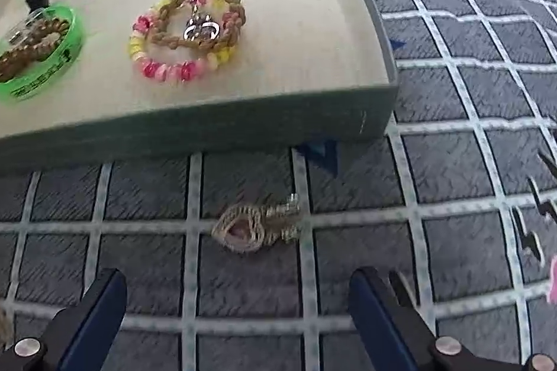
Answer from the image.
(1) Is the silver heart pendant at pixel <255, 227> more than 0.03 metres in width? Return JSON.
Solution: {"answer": false}
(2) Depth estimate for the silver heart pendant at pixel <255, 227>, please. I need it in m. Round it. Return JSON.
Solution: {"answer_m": 0.13}
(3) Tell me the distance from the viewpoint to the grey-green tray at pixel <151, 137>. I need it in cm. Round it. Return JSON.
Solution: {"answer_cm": 14}
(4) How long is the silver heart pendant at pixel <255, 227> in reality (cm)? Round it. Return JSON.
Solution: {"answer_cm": 3}
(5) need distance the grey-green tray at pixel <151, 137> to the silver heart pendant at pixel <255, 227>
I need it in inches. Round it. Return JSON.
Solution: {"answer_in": 2}
